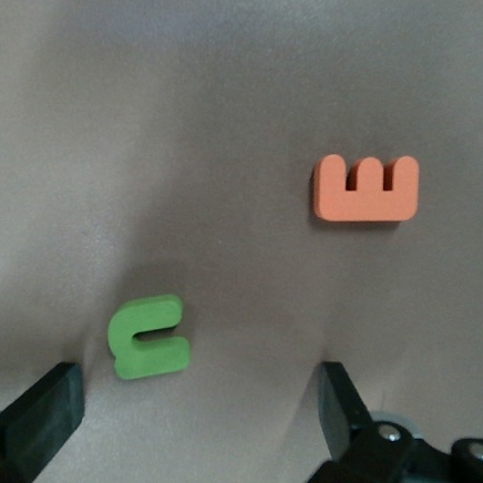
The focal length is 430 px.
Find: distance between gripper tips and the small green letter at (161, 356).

Approximately 3.6 cm

